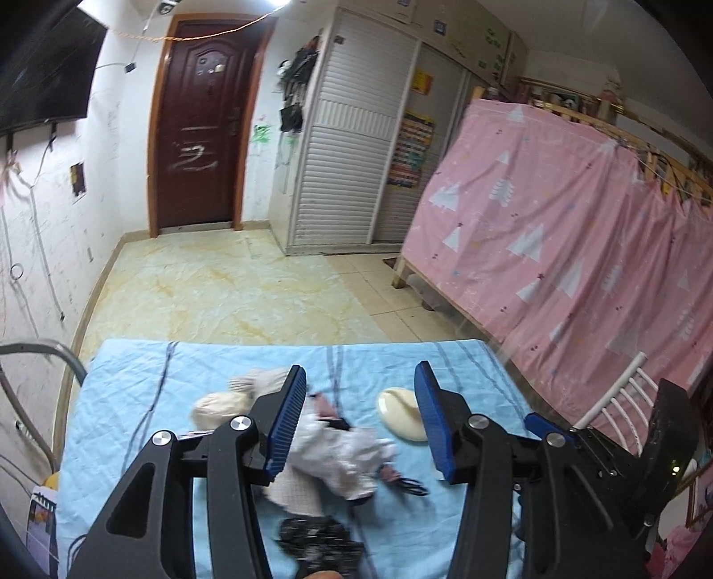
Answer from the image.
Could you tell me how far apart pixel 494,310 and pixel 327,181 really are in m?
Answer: 1.44 m
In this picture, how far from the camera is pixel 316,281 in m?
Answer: 1.88 m
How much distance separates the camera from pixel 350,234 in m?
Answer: 2.26 m
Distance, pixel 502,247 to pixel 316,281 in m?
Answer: 1.22 m
